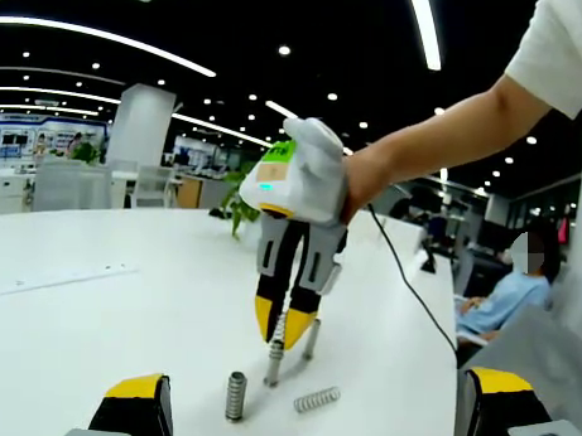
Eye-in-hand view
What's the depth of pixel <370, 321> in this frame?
18.3 inches.
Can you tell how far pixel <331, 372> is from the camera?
Maybe 11.7 inches.
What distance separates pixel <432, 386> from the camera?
11.0 inches from the camera.
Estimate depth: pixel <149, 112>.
Its depth is about 195.5 inches.
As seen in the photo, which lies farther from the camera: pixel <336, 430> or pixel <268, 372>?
Pixel <268, 372> is more distant.
